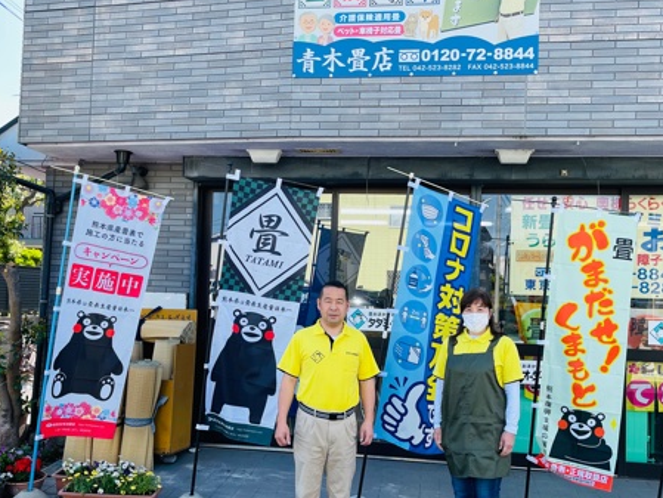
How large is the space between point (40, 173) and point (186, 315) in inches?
155

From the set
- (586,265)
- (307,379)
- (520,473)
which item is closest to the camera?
(307,379)

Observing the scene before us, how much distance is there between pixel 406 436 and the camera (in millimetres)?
5961

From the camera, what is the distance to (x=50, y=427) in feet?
18.6

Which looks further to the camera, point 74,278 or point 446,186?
point 446,186

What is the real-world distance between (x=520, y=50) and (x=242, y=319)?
398cm

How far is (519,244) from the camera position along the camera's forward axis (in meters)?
7.66

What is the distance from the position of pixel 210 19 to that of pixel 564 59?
3888mm

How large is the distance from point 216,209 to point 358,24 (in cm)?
288

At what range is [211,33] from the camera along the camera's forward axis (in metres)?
7.44

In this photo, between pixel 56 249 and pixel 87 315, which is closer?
pixel 87 315

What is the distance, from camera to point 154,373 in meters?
7.03

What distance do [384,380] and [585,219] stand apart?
2.29 metres

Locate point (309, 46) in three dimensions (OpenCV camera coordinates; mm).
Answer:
(-243, -2209, 7190)

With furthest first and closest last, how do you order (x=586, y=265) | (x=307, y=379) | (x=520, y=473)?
(x=520, y=473)
(x=586, y=265)
(x=307, y=379)

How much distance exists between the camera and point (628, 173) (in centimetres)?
729

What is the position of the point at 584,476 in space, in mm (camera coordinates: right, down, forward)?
(2168, 1953, 5608)

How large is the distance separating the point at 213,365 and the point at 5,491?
2280 millimetres

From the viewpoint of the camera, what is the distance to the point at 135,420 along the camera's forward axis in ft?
22.9

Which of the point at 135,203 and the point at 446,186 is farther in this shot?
the point at 446,186

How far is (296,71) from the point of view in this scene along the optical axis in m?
7.20

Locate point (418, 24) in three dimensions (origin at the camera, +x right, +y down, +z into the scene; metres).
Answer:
(0.92, -2.38, 6.99)

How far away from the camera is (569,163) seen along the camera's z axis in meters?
7.41
